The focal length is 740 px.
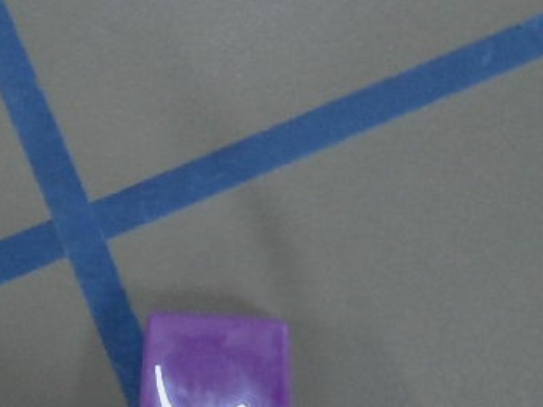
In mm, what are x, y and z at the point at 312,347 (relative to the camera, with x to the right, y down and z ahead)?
(10, 36, 185)

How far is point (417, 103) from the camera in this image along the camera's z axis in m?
0.20

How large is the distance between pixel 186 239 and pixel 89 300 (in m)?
0.03

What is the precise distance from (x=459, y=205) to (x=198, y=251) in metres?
0.07

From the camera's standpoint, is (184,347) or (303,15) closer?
(184,347)

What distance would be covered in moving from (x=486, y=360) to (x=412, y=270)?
29 millimetres

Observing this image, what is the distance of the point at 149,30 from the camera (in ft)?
0.61

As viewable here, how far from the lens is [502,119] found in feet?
0.65

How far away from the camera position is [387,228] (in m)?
0.19

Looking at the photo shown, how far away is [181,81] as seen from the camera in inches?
7.37

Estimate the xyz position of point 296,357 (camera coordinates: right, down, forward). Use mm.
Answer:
(6, 38, 185)

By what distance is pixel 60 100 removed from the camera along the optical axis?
18.2 centimetres

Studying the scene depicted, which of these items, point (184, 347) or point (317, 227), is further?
point (317, 227)

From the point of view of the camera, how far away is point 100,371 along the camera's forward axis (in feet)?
0.58

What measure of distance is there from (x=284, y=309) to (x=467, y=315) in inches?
1.83

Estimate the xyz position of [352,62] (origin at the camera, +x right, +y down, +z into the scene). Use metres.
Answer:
(0.020, -0.036, 0.195)

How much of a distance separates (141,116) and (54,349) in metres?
0.06

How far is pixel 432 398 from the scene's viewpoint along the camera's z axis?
189 millimetres

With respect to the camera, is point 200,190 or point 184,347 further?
point 200,190

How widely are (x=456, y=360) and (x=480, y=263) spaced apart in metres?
0.03

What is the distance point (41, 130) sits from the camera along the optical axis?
0.592ft
